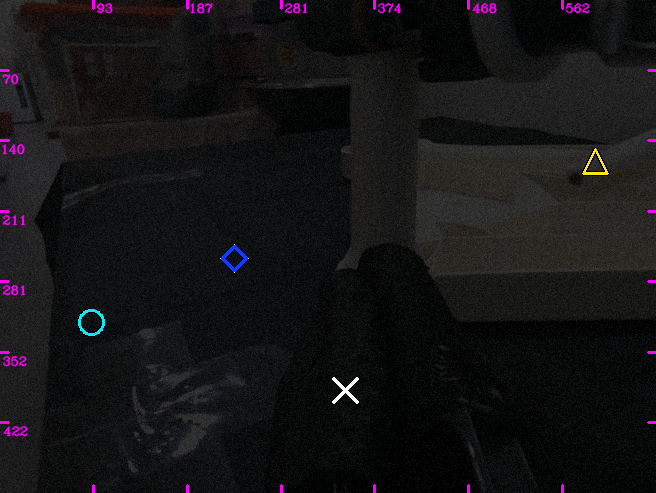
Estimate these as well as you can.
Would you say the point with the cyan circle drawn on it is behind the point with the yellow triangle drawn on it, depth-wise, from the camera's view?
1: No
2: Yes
1
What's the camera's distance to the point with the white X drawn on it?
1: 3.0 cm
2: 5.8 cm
2
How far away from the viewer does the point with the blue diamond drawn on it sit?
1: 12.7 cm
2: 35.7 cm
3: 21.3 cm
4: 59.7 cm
2
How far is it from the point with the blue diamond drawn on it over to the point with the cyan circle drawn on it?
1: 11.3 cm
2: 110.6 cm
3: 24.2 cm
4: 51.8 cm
1
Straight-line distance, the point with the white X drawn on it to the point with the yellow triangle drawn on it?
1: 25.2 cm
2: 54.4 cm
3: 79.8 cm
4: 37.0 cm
4
